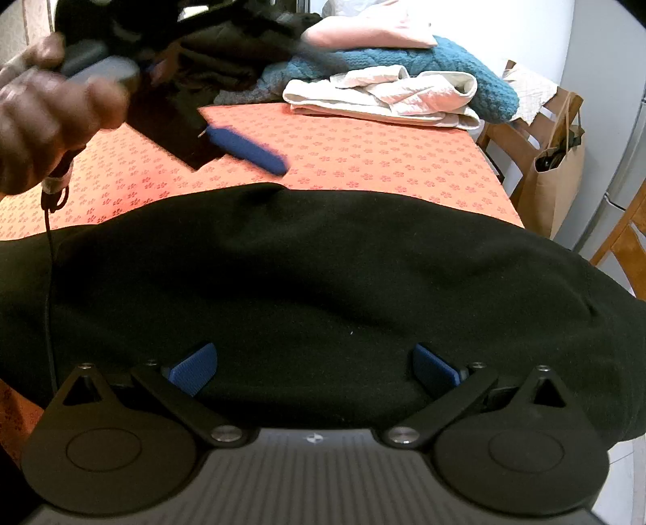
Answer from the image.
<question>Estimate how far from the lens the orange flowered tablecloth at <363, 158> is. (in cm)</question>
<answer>I'd say 30.5 cm.</answer>
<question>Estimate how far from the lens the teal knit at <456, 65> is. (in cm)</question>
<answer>I'd say 31.7 cm.</answer>
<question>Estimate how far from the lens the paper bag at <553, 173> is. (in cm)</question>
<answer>I'd say 52.6 cm.</answer>
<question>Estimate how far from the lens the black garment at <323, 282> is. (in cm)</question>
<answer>I'd say 13.6 cm.</answer>
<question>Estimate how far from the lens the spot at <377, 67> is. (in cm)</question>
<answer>I'd say 34.2 cm.</answer>
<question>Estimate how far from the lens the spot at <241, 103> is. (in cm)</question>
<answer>I'd say 44.4 cm.</answer>
